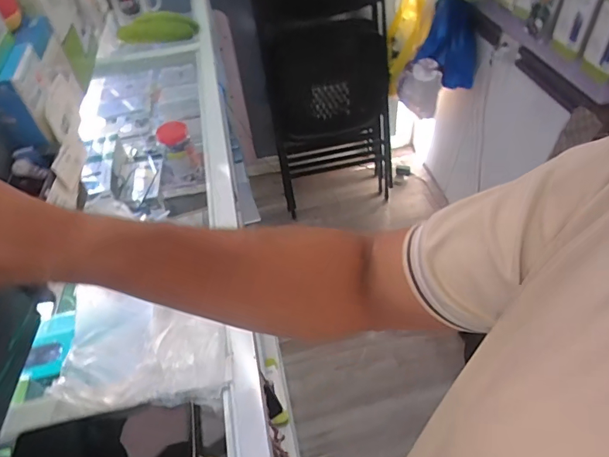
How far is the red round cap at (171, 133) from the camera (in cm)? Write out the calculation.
Opposite edges: (155, 134), (188, 133)
True size: about 7.3 cm
Apparent size = sqrt((188 - 155)^2 + (134 - 133)^2) = 33 px
Focal length: about 430 px
Distance from the camera = focal length * true size / apparent size = 430 * 7.3 / 33 = 95.1 cm
